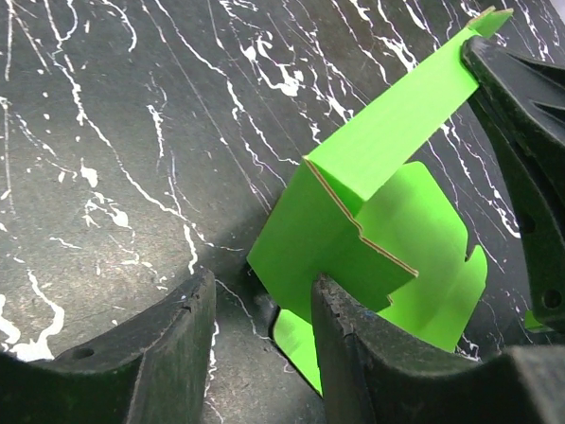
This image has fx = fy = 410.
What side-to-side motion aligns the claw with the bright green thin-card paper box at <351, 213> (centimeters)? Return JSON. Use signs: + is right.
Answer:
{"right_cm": 3}
